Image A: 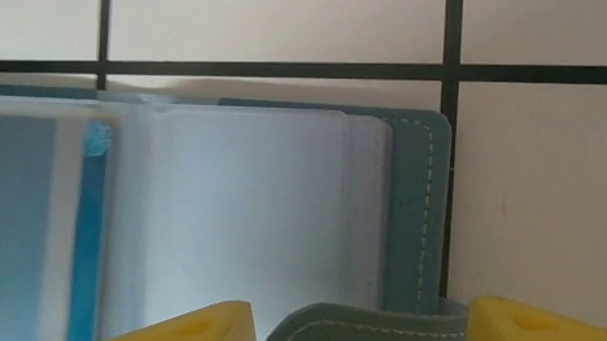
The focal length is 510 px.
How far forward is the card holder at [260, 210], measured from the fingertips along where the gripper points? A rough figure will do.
0.04 meters

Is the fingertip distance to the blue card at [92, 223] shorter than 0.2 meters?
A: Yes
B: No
A

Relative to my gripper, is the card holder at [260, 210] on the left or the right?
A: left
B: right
A

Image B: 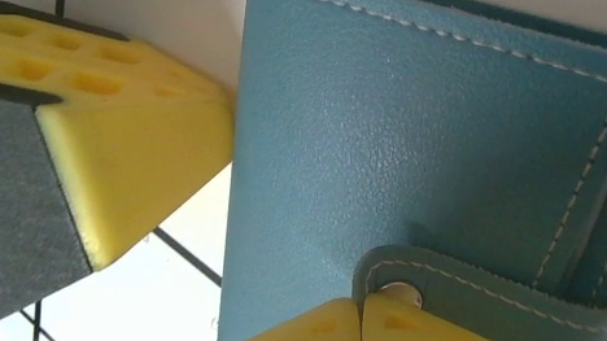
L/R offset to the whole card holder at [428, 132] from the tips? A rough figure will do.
0.01 meters right

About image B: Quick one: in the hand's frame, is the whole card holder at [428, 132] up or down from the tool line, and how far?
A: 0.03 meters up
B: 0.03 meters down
A

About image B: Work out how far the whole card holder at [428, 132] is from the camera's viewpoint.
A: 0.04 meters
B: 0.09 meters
B

